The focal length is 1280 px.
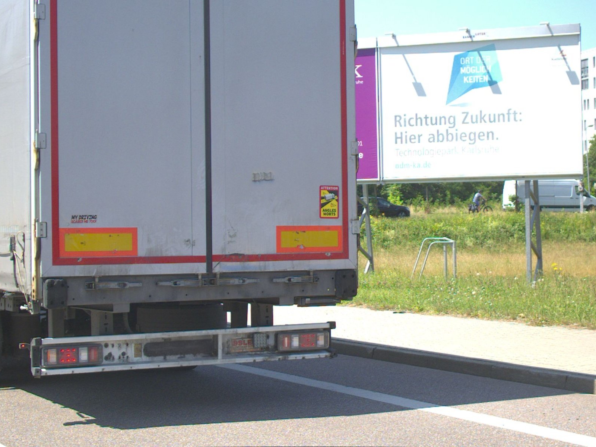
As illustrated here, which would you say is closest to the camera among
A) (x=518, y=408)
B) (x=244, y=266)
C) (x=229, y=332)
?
(x=244, y=266)

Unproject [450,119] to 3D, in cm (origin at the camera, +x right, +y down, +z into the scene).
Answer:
(419, -284, 3515)

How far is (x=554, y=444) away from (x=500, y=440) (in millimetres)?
365

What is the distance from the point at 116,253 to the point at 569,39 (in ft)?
89.4

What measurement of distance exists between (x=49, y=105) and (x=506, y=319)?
8314 millimetres

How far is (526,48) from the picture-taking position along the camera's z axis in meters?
34.3

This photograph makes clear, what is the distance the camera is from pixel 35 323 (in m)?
11.4

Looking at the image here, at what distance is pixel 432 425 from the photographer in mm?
8994

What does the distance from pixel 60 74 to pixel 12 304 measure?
2.29 meters

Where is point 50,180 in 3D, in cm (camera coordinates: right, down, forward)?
(-164, -29, 846)

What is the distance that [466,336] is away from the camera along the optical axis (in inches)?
554

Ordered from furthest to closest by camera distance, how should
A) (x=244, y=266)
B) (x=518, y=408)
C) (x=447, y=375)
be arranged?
(x=447, y=375) > (x=518, y=408) > (x=244, y=266)

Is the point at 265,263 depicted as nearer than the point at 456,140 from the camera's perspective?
Yes

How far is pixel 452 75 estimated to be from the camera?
35.1 metres

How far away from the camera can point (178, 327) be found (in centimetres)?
1045

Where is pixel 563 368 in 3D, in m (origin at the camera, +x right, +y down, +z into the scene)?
(2.34, 1.27, 11.25)

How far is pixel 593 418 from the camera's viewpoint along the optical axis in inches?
362

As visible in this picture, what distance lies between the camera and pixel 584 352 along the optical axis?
40.0 feet

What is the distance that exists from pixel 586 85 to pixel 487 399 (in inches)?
978

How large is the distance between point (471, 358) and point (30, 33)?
18.3 ft

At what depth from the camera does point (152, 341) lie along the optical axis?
10.8 metres

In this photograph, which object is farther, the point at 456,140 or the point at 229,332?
the point at 456,140
